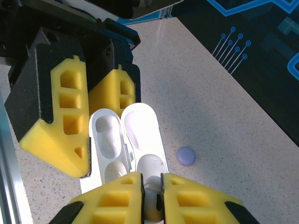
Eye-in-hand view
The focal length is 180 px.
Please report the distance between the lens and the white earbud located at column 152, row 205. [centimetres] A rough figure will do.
8cm
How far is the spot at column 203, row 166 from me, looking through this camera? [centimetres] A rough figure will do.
47cm
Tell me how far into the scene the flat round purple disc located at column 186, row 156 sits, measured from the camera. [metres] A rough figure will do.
0.46m
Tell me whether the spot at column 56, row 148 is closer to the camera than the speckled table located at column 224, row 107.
Yes
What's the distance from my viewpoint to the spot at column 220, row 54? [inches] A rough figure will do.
27in
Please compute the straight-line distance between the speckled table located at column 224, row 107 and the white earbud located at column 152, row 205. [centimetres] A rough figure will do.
56cm
